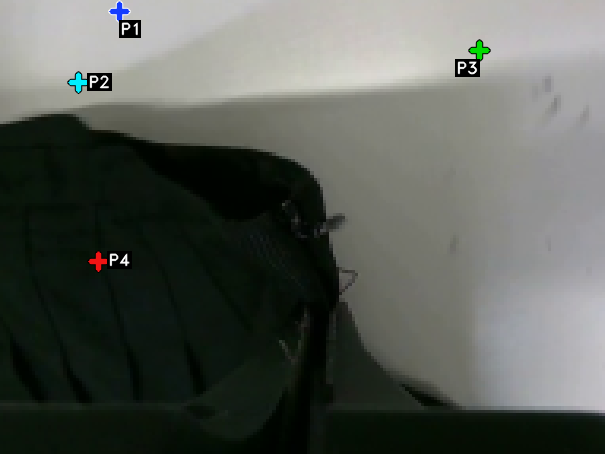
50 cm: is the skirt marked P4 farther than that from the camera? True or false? False
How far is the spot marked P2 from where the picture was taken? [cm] ~34.1 cm
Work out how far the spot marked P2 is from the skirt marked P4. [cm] ~12.1 cm
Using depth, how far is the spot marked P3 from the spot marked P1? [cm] ~20.1 cm
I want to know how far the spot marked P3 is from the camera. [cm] ~24.5 cm
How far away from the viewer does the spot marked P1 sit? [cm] ~31.5 cm
